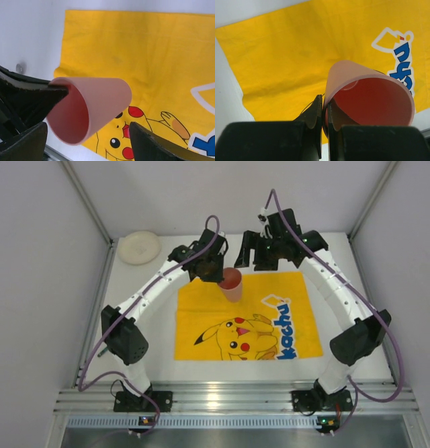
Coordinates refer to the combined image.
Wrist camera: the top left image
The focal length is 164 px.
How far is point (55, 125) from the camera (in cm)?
23.4
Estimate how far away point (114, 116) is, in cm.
23.7
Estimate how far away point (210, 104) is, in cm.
31.5
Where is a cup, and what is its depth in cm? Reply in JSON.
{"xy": [100, 100], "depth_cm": 19.9}
